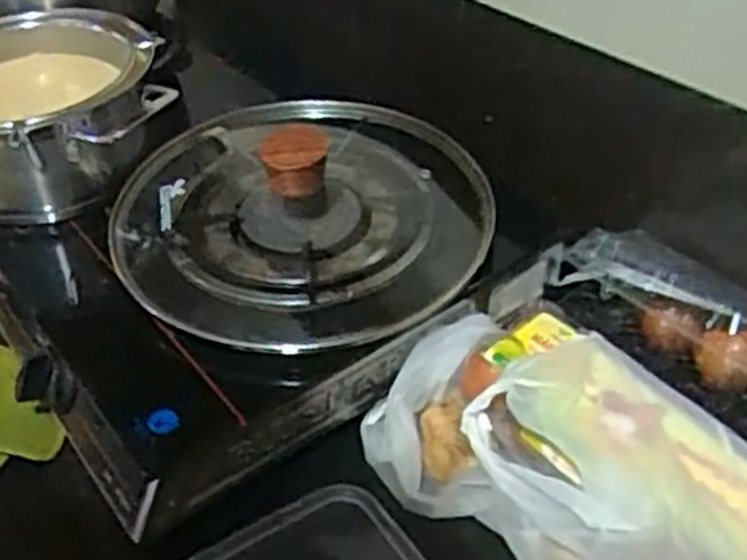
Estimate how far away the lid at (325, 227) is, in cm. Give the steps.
Endpoints: (109, 256), (493, 195)
Actual size: about 28.9 cm
Size in the image = sqrt((493 - 109)^2 + (256 - 195)^2) = 389 px
Focal length: about 900 px
Distance from the camera = focal length * actual size / size in the image = 900 * 28.9 / 389 = 66.9 cm
